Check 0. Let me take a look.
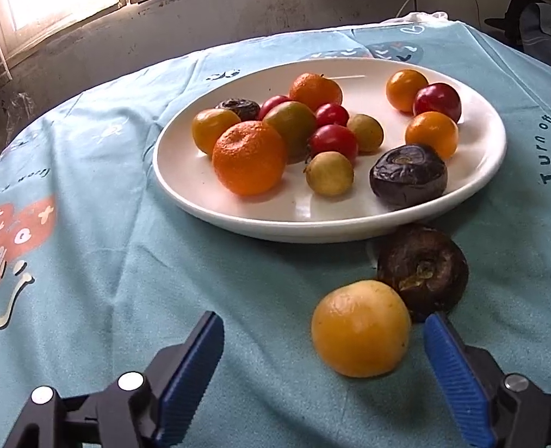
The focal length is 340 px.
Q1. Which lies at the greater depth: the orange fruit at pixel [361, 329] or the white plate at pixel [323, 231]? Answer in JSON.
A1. {"value": "white plate"}

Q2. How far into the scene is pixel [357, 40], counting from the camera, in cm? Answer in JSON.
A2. {"value_cm": 41.9}

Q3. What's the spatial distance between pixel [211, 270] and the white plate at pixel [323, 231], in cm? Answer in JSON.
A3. {"value_cm": 6.9}

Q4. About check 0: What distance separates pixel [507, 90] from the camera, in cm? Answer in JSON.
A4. {"value_cm": 25.8}

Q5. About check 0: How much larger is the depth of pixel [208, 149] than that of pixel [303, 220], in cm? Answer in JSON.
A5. {"value_cm": 5.5}

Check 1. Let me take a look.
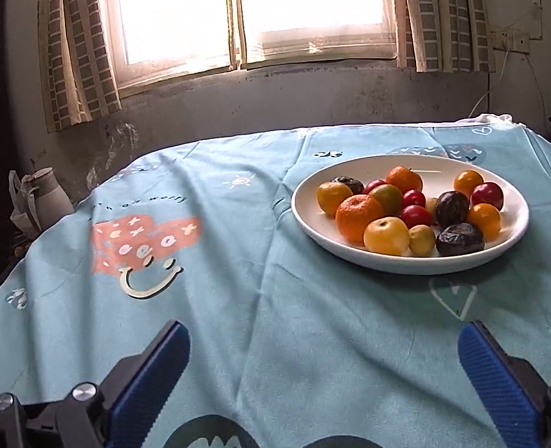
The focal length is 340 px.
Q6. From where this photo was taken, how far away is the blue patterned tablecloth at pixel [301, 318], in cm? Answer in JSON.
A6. {"value_cm": 24.7}

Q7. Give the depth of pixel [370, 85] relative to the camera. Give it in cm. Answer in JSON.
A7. {"value_cm": 106.5}

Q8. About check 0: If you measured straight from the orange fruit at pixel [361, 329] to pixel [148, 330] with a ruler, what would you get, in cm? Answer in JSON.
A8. {"value_cm": 10.8}

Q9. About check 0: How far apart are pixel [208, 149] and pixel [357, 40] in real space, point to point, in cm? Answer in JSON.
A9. {"value_cm": 31.7}

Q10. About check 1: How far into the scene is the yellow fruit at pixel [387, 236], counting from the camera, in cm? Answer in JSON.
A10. {"value_cm": 26.4}

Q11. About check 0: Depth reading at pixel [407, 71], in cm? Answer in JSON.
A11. {"value_cm": 24.7}

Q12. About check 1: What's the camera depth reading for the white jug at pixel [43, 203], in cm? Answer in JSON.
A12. {"value_cm": 84.0}

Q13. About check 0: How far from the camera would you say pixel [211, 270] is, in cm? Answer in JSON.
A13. {"value_cm": 17.9}

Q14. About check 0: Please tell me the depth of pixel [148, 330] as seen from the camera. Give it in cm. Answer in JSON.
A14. {"value_cm": 15.7}

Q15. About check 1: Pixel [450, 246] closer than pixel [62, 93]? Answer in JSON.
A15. {"value": true}

